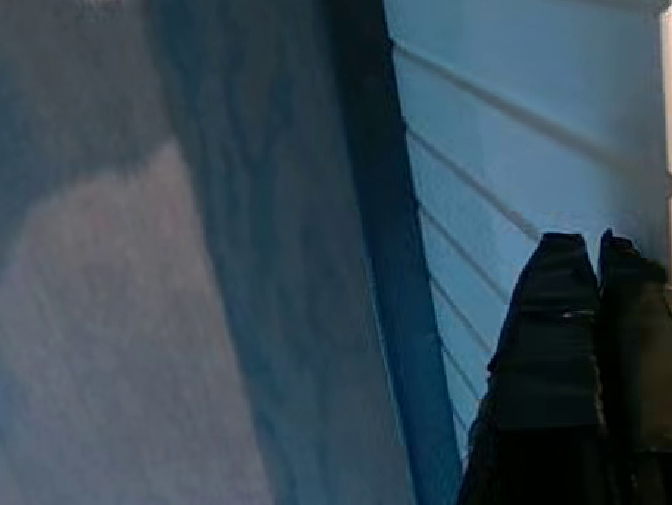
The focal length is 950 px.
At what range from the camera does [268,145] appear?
518mm

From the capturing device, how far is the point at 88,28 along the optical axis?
486 mm

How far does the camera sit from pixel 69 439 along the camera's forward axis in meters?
0.549

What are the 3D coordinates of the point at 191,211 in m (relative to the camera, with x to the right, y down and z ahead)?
(-0.073, -0.021, 0.521)

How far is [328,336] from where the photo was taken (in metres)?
0.558

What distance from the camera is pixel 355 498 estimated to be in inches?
23.47

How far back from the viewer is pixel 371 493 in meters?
0.597

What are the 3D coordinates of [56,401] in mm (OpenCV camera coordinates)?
(-148, 81, 540)

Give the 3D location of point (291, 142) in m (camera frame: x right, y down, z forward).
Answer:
(-0.021, -0.058, 0.519)

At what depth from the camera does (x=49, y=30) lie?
48.4 centimetres

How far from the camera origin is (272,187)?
0.525 meters

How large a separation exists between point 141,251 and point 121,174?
4.1 cm

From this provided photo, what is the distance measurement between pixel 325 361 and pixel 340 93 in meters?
0.155

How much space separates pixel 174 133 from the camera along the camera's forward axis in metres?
0.508
